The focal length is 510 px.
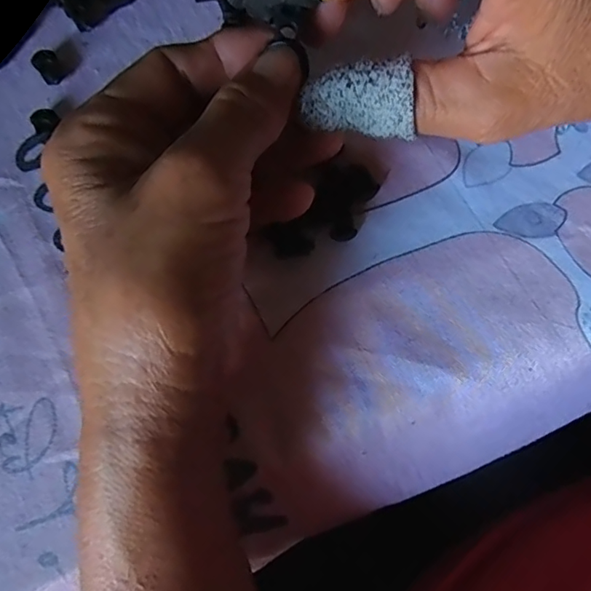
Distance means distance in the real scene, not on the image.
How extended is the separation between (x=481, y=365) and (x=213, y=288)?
0.12m

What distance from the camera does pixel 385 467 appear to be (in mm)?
204

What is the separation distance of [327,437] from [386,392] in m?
0.03

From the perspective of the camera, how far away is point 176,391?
5.25 inches

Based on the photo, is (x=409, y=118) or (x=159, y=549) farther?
(x=409, y=118)

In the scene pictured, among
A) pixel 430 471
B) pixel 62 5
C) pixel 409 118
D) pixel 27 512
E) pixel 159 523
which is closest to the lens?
pixel 159 523

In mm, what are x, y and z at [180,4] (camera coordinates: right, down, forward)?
(-54, -137, 239)

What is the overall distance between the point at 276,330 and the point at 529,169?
128 millimetres

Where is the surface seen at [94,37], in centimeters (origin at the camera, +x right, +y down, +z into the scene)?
(-9.4, -12.0, 23.7)

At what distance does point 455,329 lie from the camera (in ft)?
0.66

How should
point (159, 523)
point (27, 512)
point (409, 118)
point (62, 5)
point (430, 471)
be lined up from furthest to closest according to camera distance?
point (62, 5) > point (430, 471) > point (27, 512) > point (409, 118) > point (159, 523)

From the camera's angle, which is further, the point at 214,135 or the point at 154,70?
the point at 154,70

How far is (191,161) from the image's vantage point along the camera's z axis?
0.439 ft

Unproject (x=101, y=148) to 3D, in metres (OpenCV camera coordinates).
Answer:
(-0.056, -0.043, 0.148)

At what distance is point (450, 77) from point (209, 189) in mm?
84

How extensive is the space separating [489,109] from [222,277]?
97mm

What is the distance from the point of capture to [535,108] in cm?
15.7

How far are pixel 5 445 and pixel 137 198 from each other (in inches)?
4.79

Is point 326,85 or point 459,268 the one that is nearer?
point 326,85

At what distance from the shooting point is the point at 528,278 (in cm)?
20.6

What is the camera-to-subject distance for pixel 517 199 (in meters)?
0.21

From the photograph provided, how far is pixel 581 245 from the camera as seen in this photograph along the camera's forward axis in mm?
209

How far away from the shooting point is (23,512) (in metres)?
0.19
